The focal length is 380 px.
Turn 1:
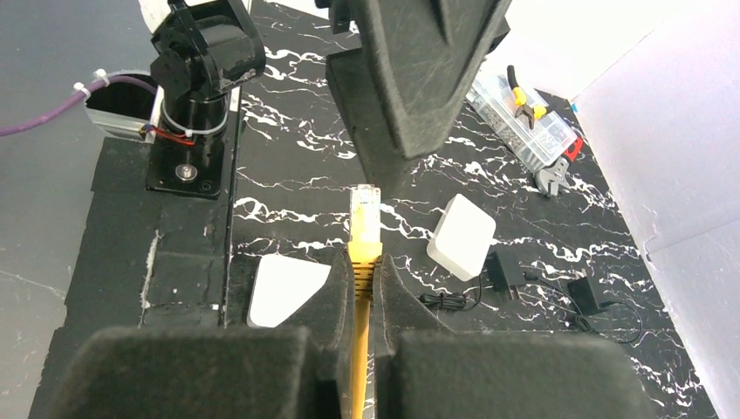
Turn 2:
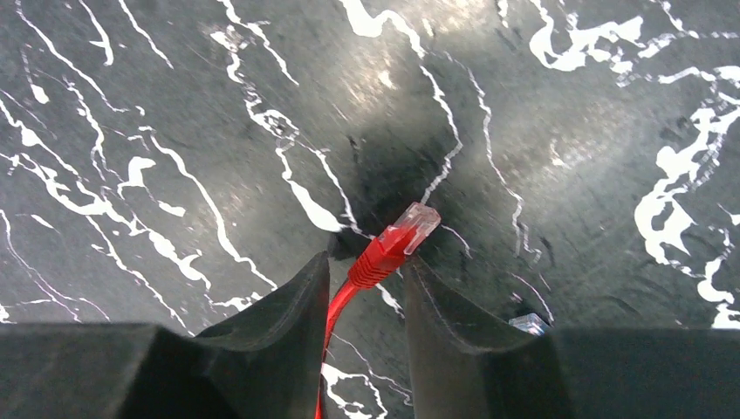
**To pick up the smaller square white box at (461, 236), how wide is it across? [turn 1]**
76 millimetres

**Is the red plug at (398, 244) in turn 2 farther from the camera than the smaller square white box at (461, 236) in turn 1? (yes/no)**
no

